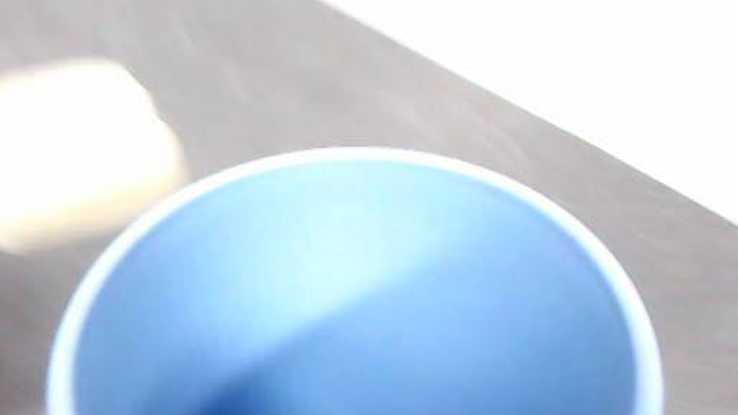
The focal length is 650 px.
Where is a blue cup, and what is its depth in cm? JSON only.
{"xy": [359, 384], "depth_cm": 13.9}
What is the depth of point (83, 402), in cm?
8.0
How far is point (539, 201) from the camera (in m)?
0.098
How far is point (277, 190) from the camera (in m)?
0.109
